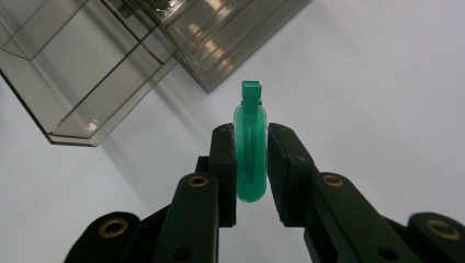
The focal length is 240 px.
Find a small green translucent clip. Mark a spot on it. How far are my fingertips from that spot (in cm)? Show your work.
Where the fingertips would meet: at (250, 149), depth ≈ 11.2 cm
Small green translucent clip: at (251, 148), depth ≈ 8.9 cm
Forward = object depth - fingertip depth = 8.9 - 11.2 = -2.3 cm
Right of the fingertips ≈ -0.1 cm
Down from the fingertips ≈ -0.2 cm
Distance = √(forward² + right² + down²) = √((-2.3)² + (-0.1)² + (-0.2)²) = 2.3 cm
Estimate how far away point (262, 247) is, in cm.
18.6
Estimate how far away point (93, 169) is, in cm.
21.4
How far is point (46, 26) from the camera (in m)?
0.24
